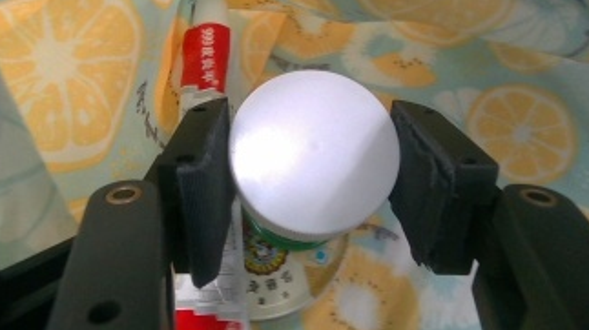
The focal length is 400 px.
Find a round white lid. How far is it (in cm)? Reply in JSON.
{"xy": [312, 139], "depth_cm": 9.8}
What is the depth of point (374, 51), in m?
0.196
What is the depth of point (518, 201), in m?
0.073
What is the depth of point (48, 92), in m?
0.182
